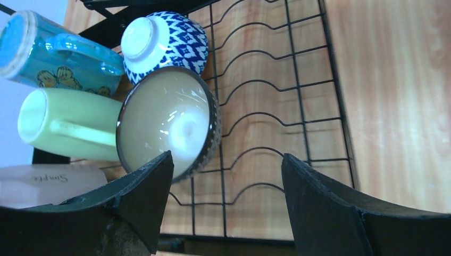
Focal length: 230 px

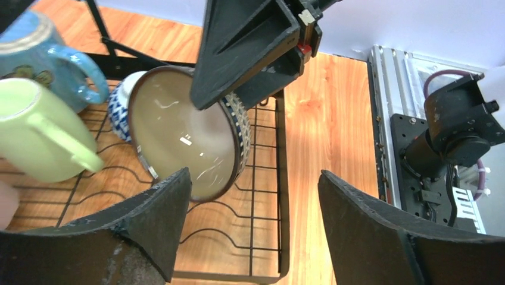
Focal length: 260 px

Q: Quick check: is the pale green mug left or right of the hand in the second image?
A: left
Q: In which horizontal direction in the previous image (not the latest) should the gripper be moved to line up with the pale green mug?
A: left
